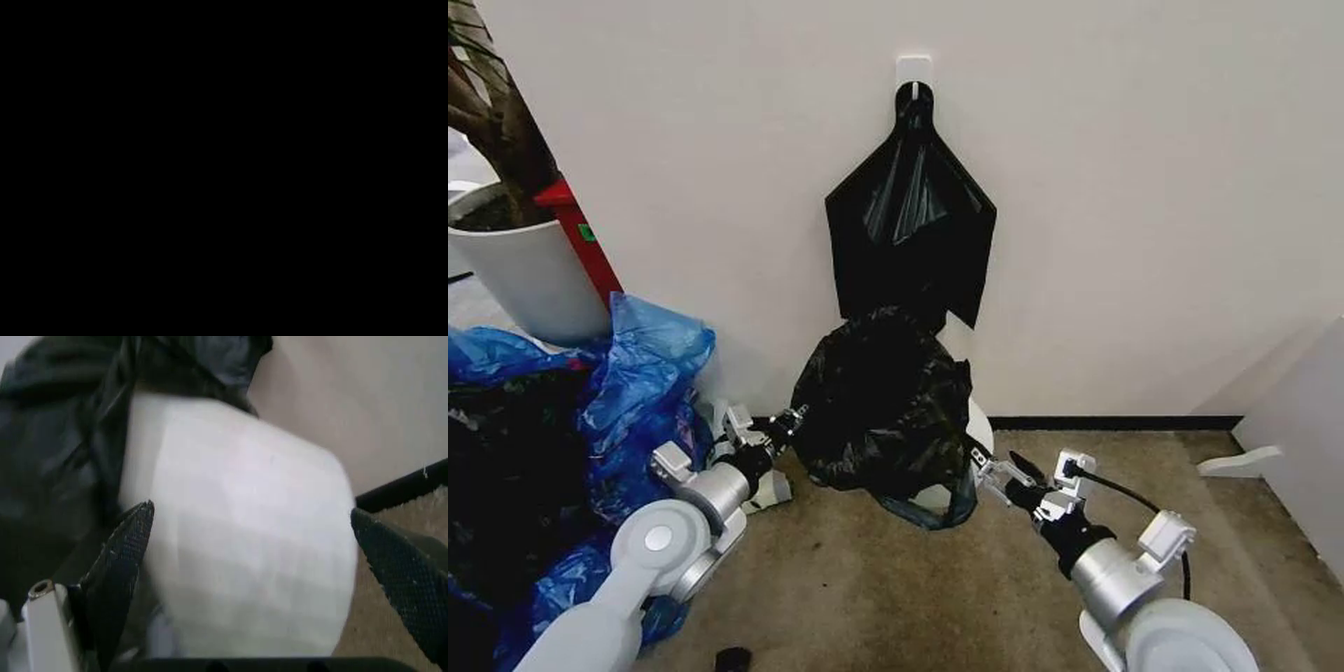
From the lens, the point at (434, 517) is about 44.7cm away.
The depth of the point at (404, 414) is 40.1cm.
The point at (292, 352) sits 38.7cm from the camera.
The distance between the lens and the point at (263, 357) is 40.5cm.
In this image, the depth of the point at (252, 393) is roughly 44.5cm.
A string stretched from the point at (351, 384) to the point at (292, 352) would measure 11.4cm.
